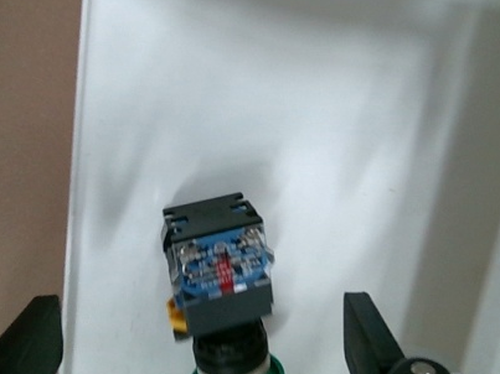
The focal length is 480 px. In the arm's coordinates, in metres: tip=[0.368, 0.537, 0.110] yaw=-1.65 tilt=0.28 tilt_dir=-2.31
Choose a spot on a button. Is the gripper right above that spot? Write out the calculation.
Button: at (220, 292)
Going straight down, the gripper lands at: (199, 291)
Offset right in the image: about 0.007 m
Offset up in the image: about -0.001 m
Image right, in the arm's axes = (cos(yaw), sin(yaw)) = (cos(-1.65), sin(-1.65)) = (-0.079, -0.997)
Image up, in the arm's axes = (-sin(yaw), cos(yaw)) = (0.997, -0.079)
Move = offset right * image right + offset up * image up = 0.007 * (-0.079, -0.997) + (-0.001) * (0.997, -0.079) = (-0.002, -0.007) m
Goal = tip + move = (0.368, 0.537) + (-0.002, -0.007) = (0.366, 0.530) m
Length of the move = sqrt((-0.002)^2 + (-0.007)^2) = 0.007 m
Lined up (within 0.02 m)? 0.007 < 0.02, so yes
